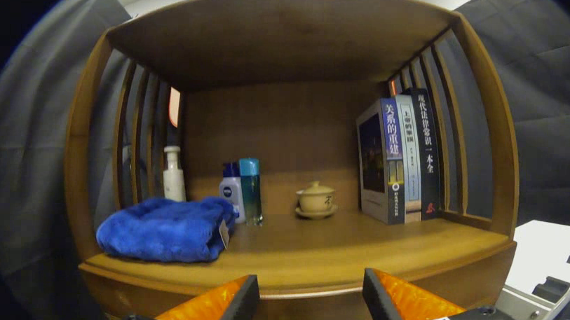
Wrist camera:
| measured depth of pixel (289, 113) | 0.56 m |
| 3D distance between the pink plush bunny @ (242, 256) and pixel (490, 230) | not visible |
| closer: pixel (434, 275) or pixel (463, 162) | pixel (434, 275) |
| depth reading for the saucer | 0.44 m |
